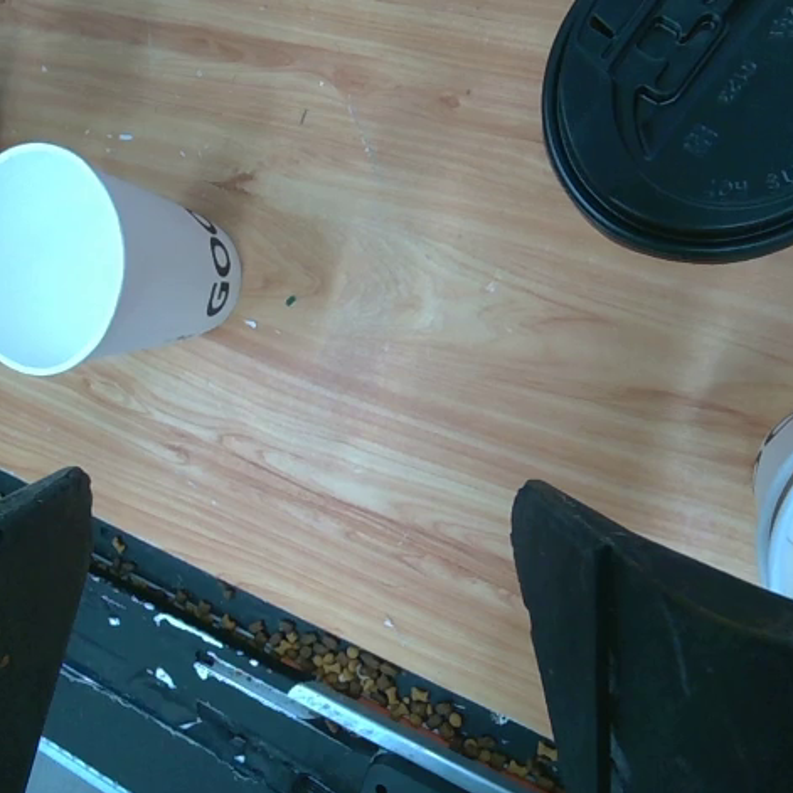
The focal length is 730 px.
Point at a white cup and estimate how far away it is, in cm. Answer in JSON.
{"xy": [96, 270], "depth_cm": 27.9}
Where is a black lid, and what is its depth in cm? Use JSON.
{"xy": [736, 105], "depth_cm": 17.7}
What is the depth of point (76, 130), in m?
0.400
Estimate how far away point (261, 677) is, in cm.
38.8
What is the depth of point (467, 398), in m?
0.330
